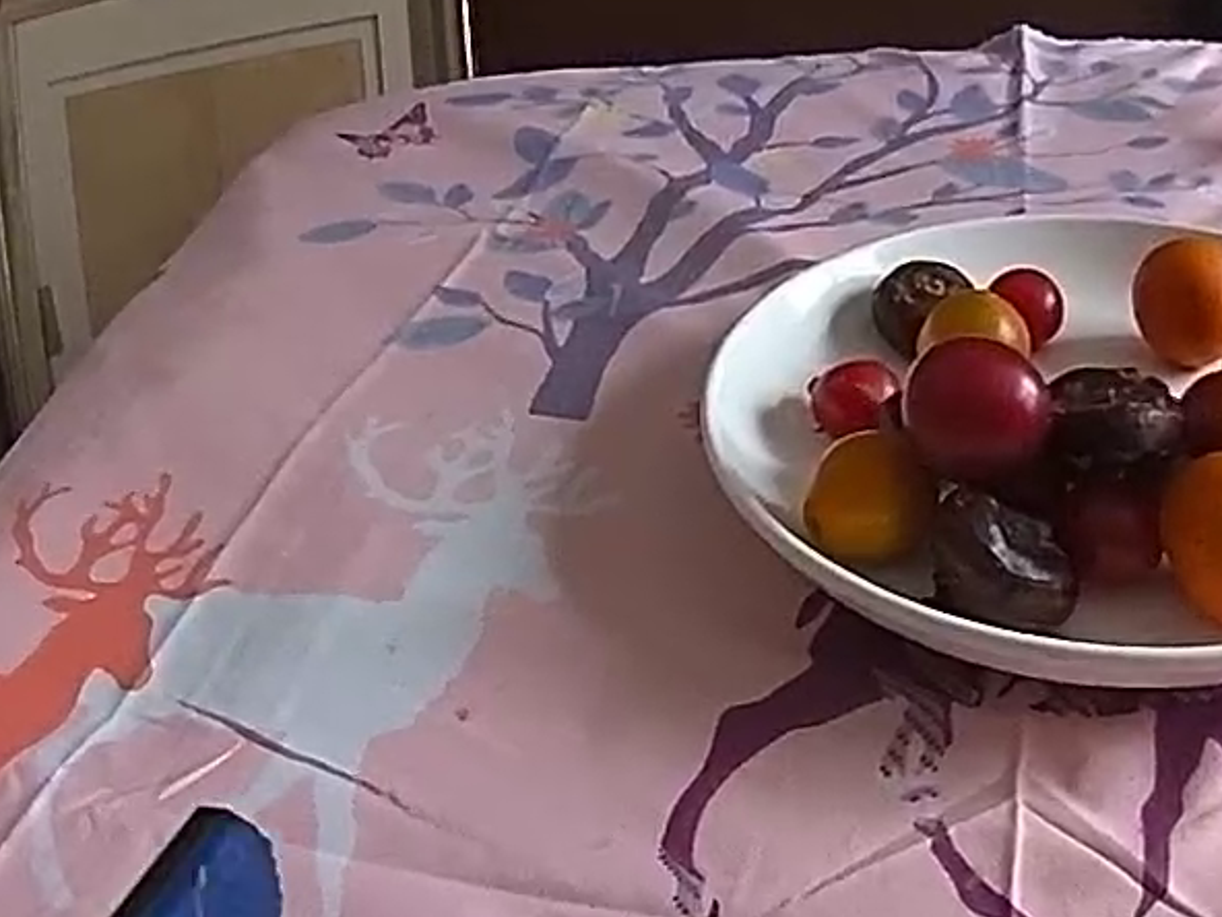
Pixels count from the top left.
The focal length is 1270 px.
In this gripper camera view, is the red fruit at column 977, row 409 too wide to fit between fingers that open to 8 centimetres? no
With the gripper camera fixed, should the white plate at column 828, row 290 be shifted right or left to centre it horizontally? left
